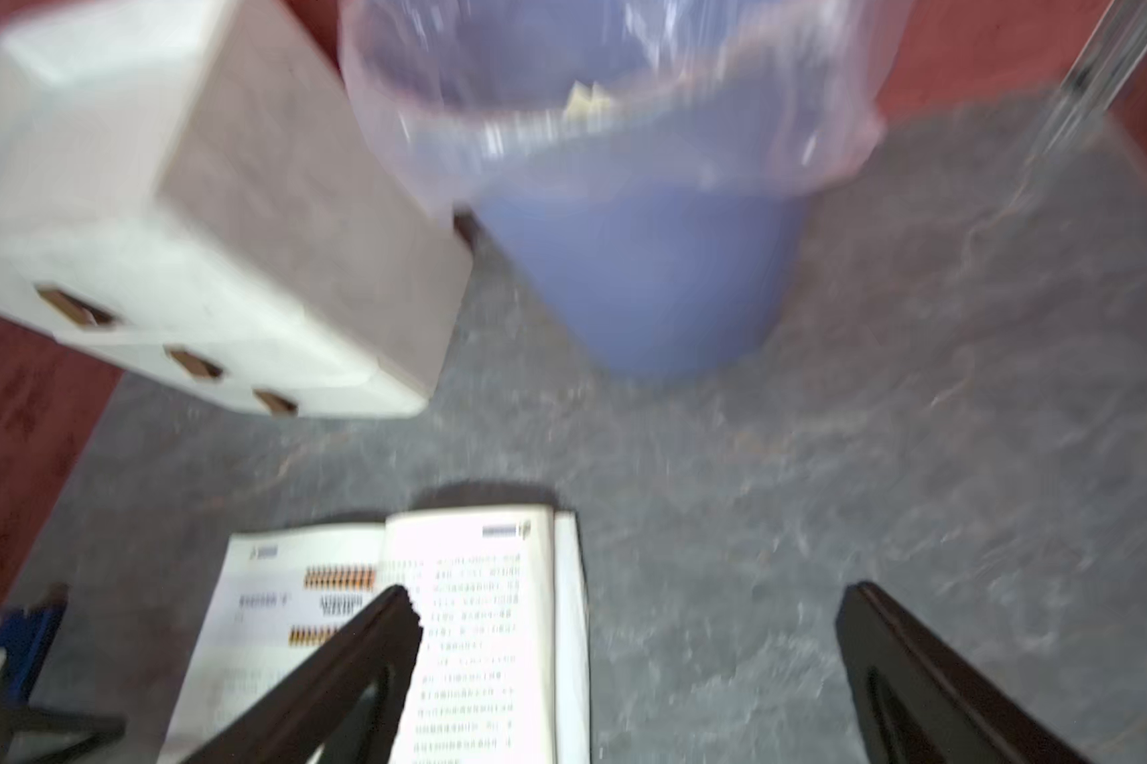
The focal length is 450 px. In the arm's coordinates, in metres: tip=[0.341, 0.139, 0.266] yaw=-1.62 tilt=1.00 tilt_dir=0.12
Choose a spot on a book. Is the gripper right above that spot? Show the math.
Book: at (476, 621)
Going straight down, the gripper lands at: (720, 625)
Offset right in the image ~ -0.172 m
Offset up in the image ~ 0.002 m
Image right, in the arm's axes = (cos(yaw), sin(yaw)) = (cos(-1.62), sin(-1.62)) = (-0.049, -0.999)
Image up, in the arm's axes = (-sin(yaw), cos(yaw)) = (0.999, -0.049)
Move = offset right * image right + offset up * image up = -0.172 * (-0.049, -0.999) + 0.002 * (0.999, -0.049) = (0.010, 0.172) m
New position = tip + move = (0.341, 0.139) + (0.010, 0.172) = (0.351, 0.311) m
Length of the move = sqrt(0.010**2 + 0.172**2) = 0.172 m
Lined up (within 0.02 m)? 0.172 >= 0.02, so no
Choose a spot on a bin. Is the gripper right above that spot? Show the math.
Bin: at (649, 259)
Going straight down, the gripper lands at: (720, 625)
Offset right in the image ~ -0.005 m
Offset up in the image ~ 0.145 m
Image right, in the arm's axes = (cos(yaw), sin(yaw)) = (cos(-1.62), sin(-1.62)) = (-0.049, -0.999)
Image up, in the arm's axes = (-sin(yaw), cos(yaw)) = (0.999, -0.049)
Move = offset right * image right + offset up * image up = -0.005 * (-0.049, -0.999) + 0.145 * (0.999, -0.049) = (0.145, -0.002) m
New position = tip + move = (0.341, 0.139) + (0.145, -0.002) = (0.486, 0.137) m
Length of the move = sqrt(0.145**2 + (-0.002)**2) = 0.145 m
Lined up (within 0.02 m)? 0.145 >= 0.02, so no
